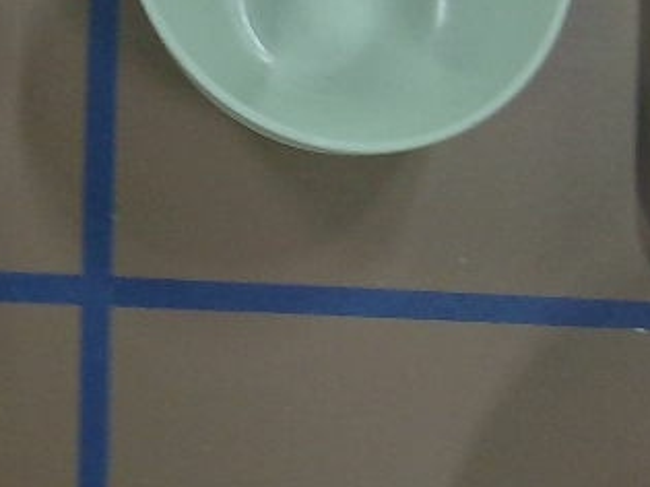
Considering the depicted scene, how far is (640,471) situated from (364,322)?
0.368 feet

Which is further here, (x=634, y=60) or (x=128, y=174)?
(x=634, y=60)

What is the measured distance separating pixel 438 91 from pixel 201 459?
0.461ft

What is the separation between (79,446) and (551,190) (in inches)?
7.35

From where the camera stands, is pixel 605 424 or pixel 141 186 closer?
pixel 141 186

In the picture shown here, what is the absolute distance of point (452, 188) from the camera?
13.50 inches

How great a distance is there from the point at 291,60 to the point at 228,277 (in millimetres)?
76

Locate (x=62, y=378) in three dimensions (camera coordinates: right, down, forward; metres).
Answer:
(-0.086, 0.044, 0.306)

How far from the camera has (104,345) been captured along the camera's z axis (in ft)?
1.017

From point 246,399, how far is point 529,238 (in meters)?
0.115

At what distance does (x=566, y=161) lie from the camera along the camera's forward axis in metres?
0.352

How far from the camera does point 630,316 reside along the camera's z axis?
352mm

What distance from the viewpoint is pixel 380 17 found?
32.7 centimetres

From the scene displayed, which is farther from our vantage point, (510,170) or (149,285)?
(510,170)

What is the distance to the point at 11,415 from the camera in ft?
0.986

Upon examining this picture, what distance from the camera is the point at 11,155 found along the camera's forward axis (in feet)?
1.021

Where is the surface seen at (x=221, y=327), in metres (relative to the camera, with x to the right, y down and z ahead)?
(-0.035, 0.028, 0.320)

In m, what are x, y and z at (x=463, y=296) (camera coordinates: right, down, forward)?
(0.048, 0.019, 0.339)

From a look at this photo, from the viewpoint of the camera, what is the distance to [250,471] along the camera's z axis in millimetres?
316

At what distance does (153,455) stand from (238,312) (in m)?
0.055

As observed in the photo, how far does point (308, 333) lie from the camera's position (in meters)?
0.326
